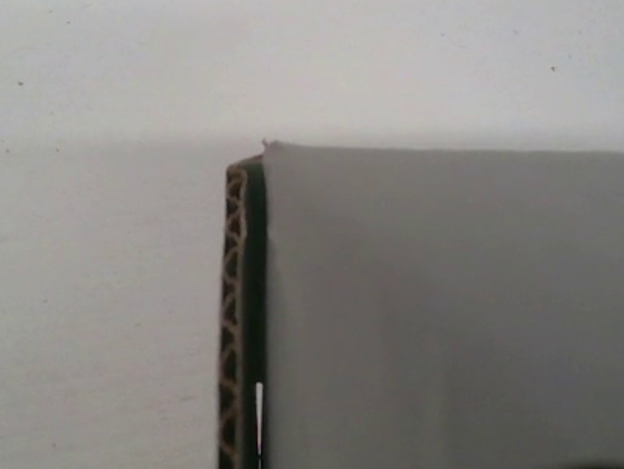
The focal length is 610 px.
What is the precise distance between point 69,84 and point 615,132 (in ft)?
0.618

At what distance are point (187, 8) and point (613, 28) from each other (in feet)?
0.585

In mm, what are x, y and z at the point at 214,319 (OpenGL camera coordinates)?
(-24, -21, -145)

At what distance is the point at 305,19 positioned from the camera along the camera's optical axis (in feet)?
0.689

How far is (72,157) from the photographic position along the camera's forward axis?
0.504 feet

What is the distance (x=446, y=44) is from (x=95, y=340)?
16.3cm

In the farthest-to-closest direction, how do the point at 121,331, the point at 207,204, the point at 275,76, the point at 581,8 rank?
the point at 581,8
the point at 275,76
the point at 207,204
the point at 121,331

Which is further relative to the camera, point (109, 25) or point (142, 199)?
point (109, 25)

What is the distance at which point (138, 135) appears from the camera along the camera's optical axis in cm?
16.4

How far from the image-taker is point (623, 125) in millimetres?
239

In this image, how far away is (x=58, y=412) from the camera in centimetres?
12.2

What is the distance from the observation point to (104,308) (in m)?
0.137

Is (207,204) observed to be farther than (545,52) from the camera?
No

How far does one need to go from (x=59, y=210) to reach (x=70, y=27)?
62mm

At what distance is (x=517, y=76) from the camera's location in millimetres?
232

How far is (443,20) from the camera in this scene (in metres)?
0.234

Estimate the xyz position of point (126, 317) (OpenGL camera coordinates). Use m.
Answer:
(-0.043, -0.019, -0.137)

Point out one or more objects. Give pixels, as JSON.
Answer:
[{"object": "box", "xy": [499, 320]}]
